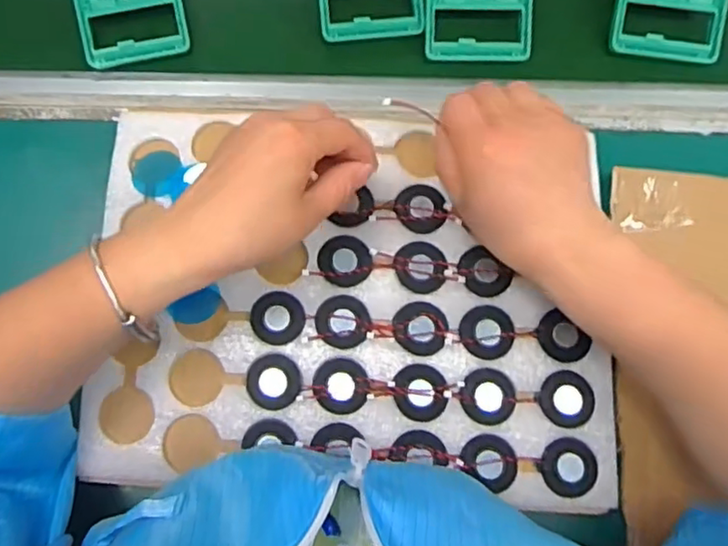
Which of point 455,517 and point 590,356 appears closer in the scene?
point 455,517

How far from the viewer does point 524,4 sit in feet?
1.639

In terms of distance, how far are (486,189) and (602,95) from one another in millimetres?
217

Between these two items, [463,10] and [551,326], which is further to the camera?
[463,10]

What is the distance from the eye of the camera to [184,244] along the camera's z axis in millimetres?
298

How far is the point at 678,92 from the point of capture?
1.698ft

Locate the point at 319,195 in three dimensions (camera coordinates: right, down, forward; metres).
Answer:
(-0.023, -0.040, 0.320)

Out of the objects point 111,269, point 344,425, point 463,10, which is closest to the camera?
point 111,269

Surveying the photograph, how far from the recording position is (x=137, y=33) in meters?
0.489

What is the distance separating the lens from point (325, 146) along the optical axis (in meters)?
0.318

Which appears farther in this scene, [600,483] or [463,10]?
[463,10]

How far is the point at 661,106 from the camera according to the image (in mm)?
505

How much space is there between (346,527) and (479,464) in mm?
115

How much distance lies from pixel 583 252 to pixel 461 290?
86mm

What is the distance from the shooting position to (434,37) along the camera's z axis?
494 millimetres

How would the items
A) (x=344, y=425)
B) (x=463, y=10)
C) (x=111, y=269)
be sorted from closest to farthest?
(x=111, y=269), (x=344, y=425), (x=463, y=10)

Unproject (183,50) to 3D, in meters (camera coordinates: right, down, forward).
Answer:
(-0.144, -0.177, 0.485)

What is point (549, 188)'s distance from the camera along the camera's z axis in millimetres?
346

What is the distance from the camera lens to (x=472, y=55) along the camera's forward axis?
0.500m

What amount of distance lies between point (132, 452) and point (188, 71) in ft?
0.972

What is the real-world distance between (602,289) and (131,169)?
11.95 inches

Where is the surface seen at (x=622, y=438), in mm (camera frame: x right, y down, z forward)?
(171, 110, 439)

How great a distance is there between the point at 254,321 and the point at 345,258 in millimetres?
71
